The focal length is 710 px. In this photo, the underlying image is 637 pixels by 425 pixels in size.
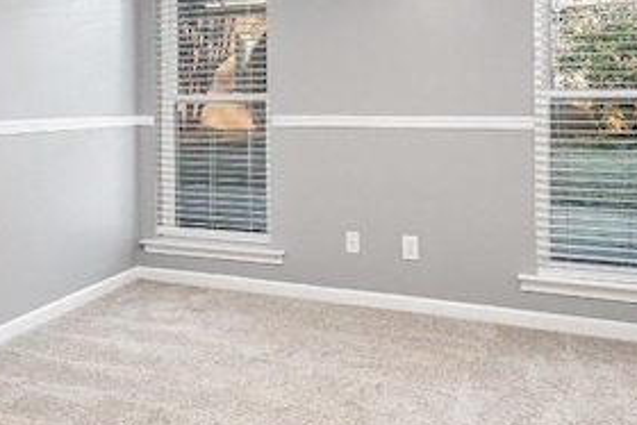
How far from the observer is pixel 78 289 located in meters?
3.93

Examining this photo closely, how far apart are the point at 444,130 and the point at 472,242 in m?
0.59

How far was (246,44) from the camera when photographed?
4177 mm

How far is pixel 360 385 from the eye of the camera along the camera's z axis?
3051 mm

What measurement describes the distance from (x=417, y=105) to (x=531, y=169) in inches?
25.4

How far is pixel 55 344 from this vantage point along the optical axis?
11.0 ft

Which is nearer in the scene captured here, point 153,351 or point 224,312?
point 153,351

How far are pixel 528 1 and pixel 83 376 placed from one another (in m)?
2.74

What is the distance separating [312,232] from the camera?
13.7ft

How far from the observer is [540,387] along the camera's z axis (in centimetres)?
310

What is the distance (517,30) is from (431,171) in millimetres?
844

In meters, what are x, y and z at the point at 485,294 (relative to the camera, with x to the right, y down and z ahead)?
(0.84, 0.39, 3.90)

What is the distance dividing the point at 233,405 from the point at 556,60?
228 cm

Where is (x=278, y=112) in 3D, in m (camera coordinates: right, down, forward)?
(-0.24, -0.59, 4.13)

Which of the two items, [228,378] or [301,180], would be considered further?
[301,180]

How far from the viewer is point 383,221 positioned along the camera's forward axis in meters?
4.02

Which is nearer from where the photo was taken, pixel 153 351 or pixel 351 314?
pixel 153 351

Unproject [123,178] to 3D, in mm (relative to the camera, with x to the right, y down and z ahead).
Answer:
(-1205, -213, 4308)

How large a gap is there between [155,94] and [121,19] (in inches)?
20.5

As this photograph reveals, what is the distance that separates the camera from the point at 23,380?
2935mm

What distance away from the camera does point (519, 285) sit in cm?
383
